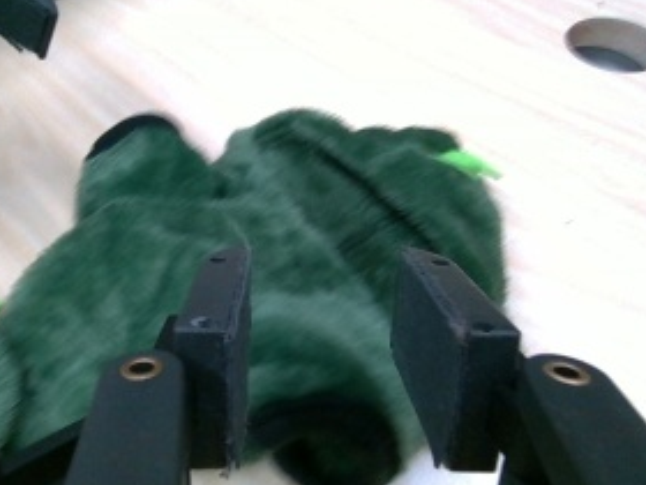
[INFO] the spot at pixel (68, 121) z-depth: 25.2 cm.
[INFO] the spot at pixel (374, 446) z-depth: 11.7 cm.
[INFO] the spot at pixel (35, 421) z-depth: 13.2 cm.
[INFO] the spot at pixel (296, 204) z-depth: 19.0 cm.
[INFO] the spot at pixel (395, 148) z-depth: 17.3 cm.
